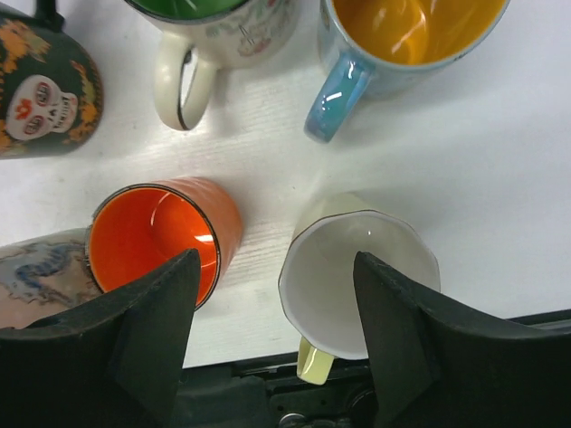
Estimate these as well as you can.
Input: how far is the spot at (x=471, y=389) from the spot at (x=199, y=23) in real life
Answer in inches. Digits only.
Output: 7.0
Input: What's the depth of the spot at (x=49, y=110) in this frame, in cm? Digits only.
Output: 22.7
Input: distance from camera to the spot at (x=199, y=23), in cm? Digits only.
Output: 16.8
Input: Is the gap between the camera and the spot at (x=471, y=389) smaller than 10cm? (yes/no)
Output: yes
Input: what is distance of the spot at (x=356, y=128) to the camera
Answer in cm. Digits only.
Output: 27.8
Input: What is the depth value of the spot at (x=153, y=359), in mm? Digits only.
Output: 95
